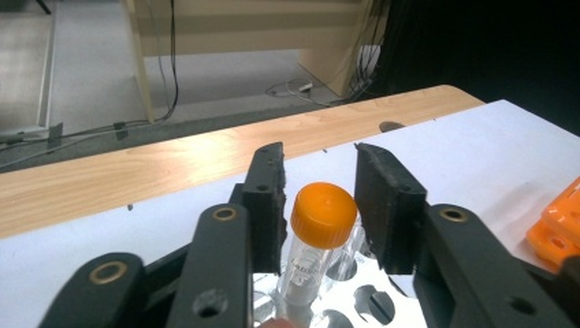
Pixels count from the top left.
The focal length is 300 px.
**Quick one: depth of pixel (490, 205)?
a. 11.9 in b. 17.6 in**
a. 11.9 in

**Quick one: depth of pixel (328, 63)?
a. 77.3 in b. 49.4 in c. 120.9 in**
a. 77.3 in

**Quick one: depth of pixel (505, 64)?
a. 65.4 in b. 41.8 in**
b. 41.8 in

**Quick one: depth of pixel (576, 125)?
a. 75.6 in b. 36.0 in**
b. 36.0 in

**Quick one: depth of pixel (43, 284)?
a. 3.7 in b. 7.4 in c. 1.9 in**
b. 7.4 in

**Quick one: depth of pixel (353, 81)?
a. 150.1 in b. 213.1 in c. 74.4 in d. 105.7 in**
c. 74.4 in

